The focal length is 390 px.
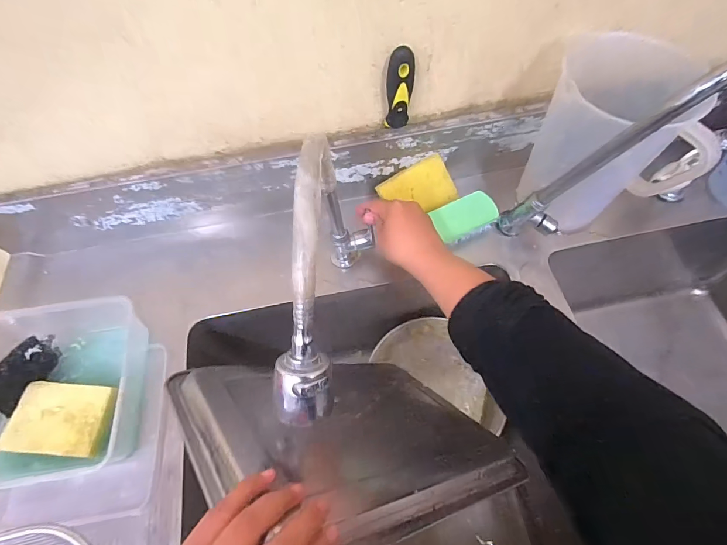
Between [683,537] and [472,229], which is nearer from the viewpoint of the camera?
[683,537]

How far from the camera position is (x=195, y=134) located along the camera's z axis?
48.0 cm

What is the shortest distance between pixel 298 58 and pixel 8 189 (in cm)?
43.1

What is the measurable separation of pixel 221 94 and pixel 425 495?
47.0cm

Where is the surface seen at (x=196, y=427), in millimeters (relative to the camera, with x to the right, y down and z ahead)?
(-145, 135, 335)

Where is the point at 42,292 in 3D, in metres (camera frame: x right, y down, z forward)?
(-0.497, 0.031, 0.598)

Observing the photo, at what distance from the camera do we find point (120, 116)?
45.0 cm

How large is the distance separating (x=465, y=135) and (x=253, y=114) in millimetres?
284

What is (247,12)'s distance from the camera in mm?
383

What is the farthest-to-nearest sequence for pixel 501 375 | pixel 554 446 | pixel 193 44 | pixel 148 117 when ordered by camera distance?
pixel 148 117 > pixel 193 44 > pixel 501 375 > pixel 554 446

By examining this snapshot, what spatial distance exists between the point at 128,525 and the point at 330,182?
428 millimetres

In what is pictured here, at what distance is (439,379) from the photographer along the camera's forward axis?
2.079ft

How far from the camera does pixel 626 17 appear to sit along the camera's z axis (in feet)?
1.51

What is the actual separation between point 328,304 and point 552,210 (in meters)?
0.37

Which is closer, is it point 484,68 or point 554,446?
point 554,446

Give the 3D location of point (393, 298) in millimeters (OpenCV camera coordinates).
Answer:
(51, 45, 668)

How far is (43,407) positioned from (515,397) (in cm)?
51.4

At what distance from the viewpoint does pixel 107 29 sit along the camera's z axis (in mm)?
378

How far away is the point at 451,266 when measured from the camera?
41.6cm

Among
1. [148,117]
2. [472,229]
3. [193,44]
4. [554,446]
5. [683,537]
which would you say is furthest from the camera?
[472,229]

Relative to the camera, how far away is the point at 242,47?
16.08 inches

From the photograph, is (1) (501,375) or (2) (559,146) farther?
(2) (559,146)

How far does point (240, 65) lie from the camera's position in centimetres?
42.4
